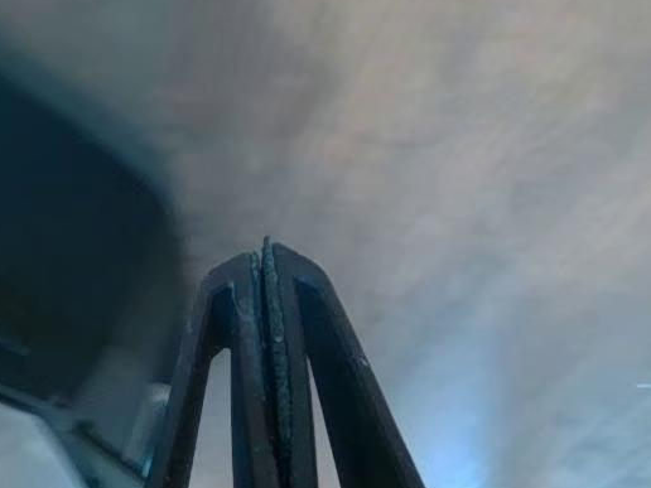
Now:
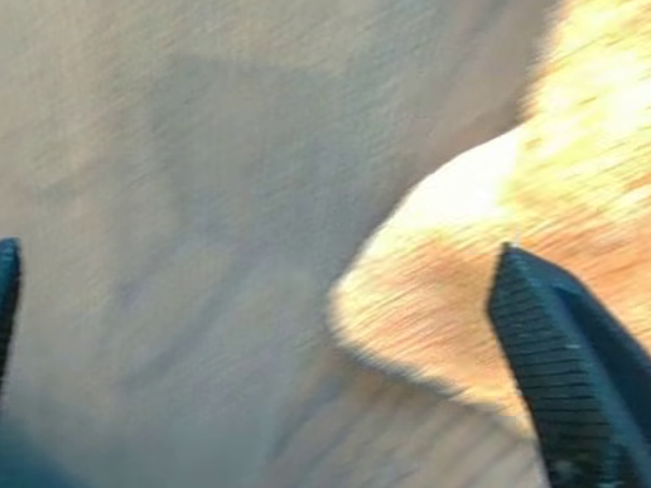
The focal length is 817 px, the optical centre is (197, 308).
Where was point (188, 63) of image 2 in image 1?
out of view
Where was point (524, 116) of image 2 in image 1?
out of view
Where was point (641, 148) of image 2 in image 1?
out of view
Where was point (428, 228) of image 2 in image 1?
out of view
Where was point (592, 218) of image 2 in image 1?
out of view
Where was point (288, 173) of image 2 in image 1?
out of view
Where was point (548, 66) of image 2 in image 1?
out of view
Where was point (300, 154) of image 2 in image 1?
out of view
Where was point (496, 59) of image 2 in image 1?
out of view
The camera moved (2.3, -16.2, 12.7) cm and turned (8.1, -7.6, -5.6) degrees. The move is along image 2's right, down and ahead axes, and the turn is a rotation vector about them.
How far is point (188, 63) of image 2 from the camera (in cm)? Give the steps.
Match in image 1: out of view, so can't triangulate
Depth by eye ≈ 20.2 cm
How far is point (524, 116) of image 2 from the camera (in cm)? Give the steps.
Match in image 1: out of view, so can't triangulate
Depth by eye ≈ 16.7 cm
